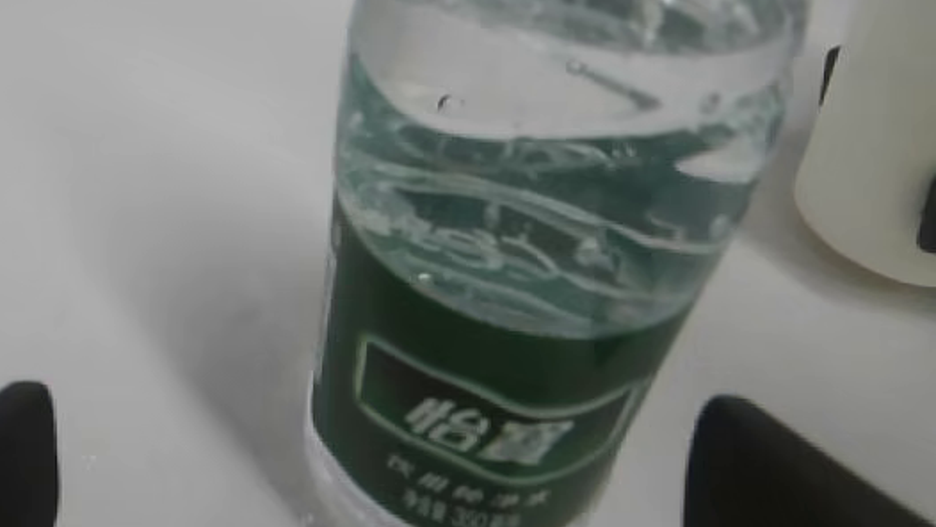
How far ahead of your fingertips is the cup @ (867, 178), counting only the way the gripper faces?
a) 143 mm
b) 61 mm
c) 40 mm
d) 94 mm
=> d
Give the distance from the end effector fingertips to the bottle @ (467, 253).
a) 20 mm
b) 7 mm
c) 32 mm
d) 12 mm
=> c
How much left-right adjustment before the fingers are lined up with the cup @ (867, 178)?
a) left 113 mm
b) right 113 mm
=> b
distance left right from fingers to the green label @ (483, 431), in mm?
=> right 13 mm
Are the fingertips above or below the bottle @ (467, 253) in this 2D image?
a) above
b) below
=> b
